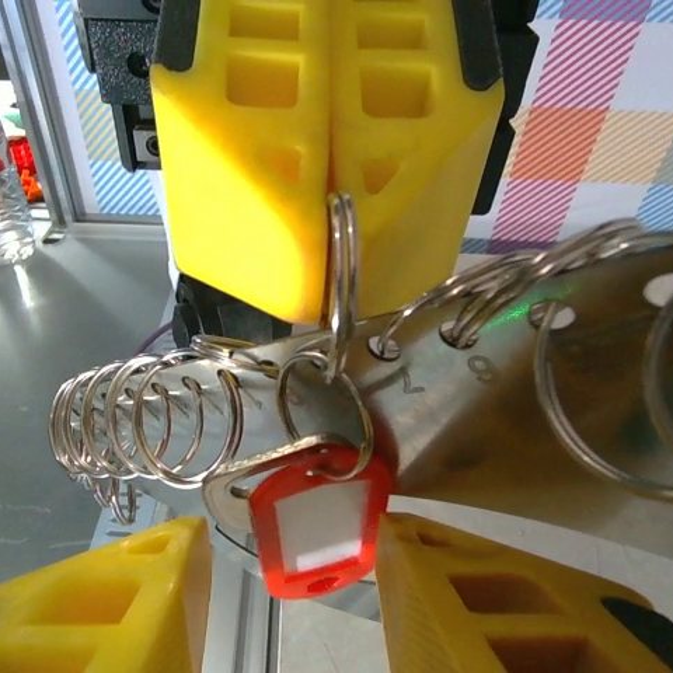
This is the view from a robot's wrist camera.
How far is the key near 318,513 displaced sideways from the gripper fingers (centimetres)? Reply in plain English. -> To be in line with the key near 318,513, the fingertips should slide 0.5 centimetres right.
